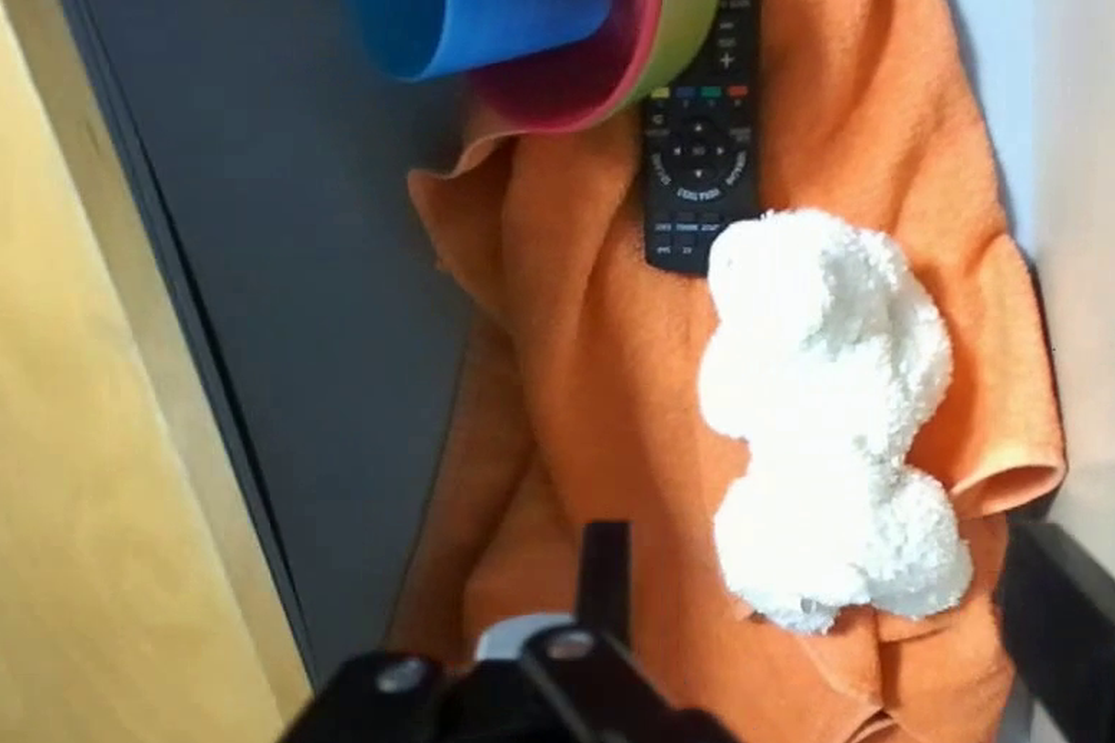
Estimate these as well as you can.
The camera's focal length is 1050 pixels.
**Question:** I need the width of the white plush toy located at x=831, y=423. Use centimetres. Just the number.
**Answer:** 8.8

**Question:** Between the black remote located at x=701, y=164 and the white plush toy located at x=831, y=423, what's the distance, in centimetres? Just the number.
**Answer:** 11.6

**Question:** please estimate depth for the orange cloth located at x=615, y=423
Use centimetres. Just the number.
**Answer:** 46.1

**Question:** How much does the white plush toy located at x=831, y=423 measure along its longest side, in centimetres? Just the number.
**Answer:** 15.0

